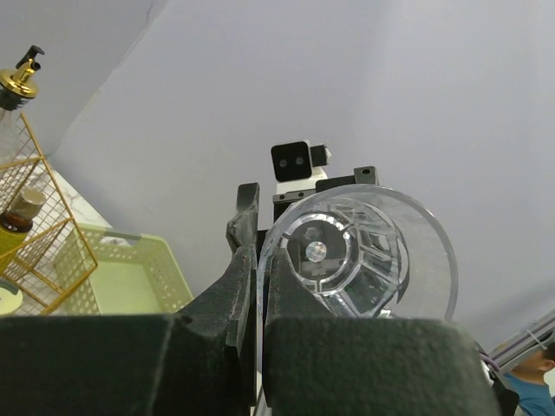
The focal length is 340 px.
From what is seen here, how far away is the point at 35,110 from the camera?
661 mm

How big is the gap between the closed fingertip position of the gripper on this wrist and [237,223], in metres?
0.110

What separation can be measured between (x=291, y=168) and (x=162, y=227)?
53.1cm

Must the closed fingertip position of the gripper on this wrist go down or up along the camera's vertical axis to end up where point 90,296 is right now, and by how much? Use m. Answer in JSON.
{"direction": "down", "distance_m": 0.112}

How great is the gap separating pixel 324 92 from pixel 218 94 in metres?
0.226

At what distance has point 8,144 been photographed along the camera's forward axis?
0.388m

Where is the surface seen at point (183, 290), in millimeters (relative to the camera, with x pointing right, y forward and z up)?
(-199, 695, -161)

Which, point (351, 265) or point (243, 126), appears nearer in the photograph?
point (351, 265)

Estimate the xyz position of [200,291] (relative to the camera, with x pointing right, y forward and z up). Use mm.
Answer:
(-193, 824, -193)

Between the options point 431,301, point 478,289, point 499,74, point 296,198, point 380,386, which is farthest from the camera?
point 478,289

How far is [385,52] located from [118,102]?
583mm

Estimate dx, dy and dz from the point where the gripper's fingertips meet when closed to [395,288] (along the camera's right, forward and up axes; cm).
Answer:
(5.9, 0.6, -1.6)

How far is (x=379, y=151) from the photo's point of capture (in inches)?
27.37

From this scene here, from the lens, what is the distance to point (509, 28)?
61.3 centimetres

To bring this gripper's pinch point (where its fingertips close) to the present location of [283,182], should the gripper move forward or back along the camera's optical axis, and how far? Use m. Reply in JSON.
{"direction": "forward", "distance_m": 0.226}

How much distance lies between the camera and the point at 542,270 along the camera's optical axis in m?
0.687

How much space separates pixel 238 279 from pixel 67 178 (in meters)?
0.885

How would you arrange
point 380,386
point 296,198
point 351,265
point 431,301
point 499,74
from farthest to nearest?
point 499,74
point 296,198
point 351,265
point 431,301
point 380,386

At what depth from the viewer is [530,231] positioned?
26.62 inches

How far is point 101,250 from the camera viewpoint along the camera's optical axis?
0.658 metres

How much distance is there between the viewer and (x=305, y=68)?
686 mm

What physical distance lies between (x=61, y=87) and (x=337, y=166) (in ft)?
1.888

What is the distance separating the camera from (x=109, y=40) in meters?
0.668

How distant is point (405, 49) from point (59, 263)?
742 millimetres

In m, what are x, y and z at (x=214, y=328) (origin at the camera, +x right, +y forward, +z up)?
(-0.012, 0.062, -0.021)

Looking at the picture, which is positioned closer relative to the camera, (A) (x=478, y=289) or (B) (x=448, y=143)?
(B) (x=448, y=143)

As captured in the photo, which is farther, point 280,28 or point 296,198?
point 280,28
